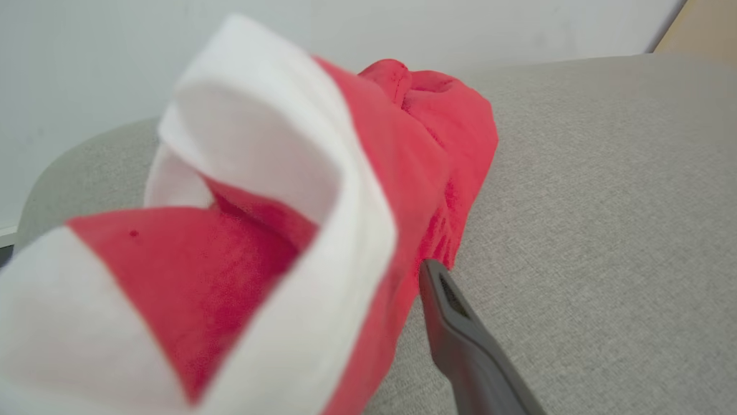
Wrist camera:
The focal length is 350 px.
Quick one: the point at <237, 8> or the point at <688, 165>, which is farther out from the camera? -> the point at <237, 8>
What's the spatial distance between the point at <574, 261> and the point at <654, 306>? -> about 0.040 m
Checking: how far is the point at <592, 167> from my camera right now? -> about 0.242 m
Need to know the nearer one: the point at <266, 8> or the point at <574, 261>. -> the point at <574, 261>
